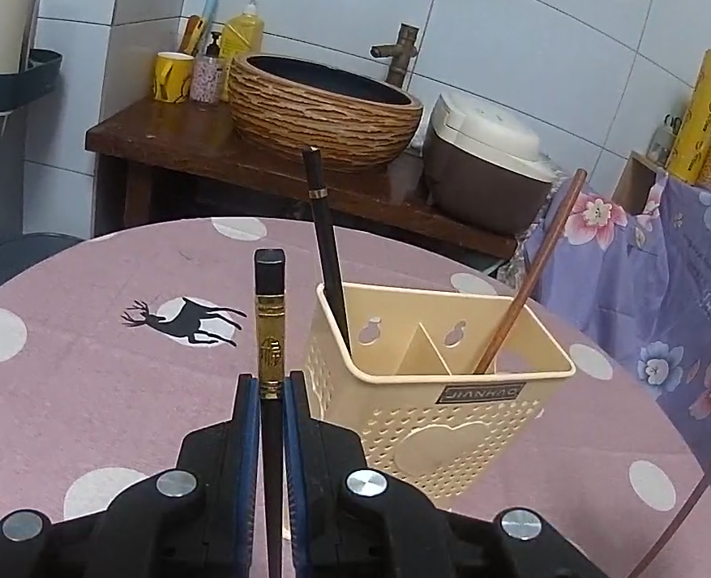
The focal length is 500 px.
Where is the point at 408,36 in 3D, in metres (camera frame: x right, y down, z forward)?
(0.138, -0.568, 1.031)

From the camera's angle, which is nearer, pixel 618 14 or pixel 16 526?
pixel 16 526

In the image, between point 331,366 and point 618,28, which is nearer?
point 331,366

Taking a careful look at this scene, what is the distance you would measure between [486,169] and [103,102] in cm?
69.5

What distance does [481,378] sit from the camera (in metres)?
0.235

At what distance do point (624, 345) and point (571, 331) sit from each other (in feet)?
1.050

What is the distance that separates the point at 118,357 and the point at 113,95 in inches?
26.78

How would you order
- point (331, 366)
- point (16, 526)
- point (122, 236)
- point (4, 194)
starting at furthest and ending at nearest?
point (4, 194)
point (122, 236)
point (331, 366)
point (16, 526)

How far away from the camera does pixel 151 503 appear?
2.65 inches

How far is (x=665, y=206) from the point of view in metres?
1.088

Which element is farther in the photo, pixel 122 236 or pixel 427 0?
pixel 427 0

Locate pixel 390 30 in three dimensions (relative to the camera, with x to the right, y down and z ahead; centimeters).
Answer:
(10.5, -62.6, 110.3)

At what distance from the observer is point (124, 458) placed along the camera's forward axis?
0.295 m

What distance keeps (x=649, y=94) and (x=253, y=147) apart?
3.740 feet

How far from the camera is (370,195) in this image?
2.745 ft

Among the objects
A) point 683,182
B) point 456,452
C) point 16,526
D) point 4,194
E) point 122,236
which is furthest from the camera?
point 683,182

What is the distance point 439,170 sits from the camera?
2.756ft

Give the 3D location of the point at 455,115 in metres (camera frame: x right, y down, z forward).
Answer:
(0.175, -0.287, 0.793)

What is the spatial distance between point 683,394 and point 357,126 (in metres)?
0.846

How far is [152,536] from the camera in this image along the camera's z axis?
6.1 centimetres

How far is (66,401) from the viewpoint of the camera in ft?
1.022

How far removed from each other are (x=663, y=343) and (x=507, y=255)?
0.479 meters

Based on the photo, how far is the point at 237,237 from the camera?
1.922 ft
